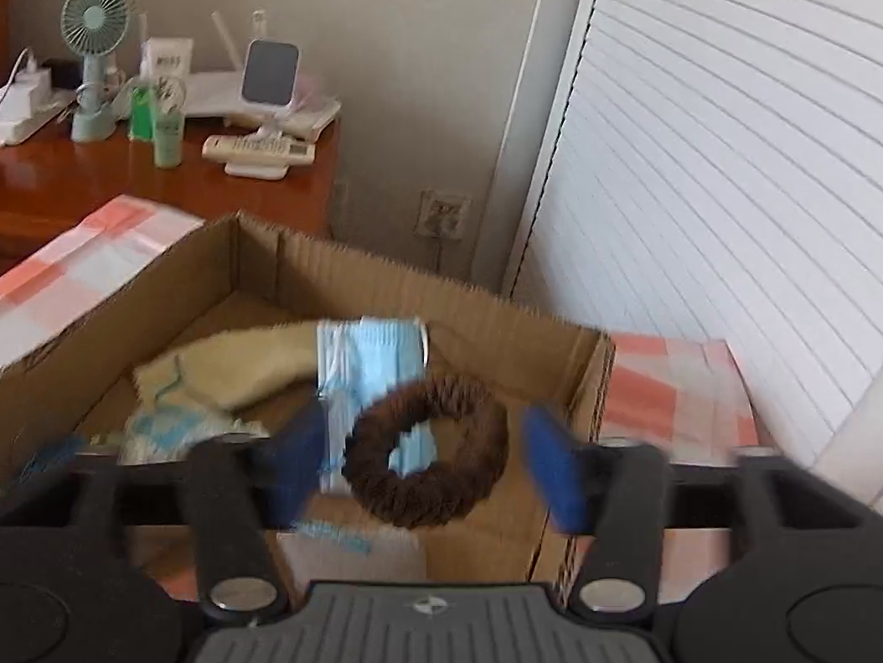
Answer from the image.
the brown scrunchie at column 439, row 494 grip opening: 3.8 cm.
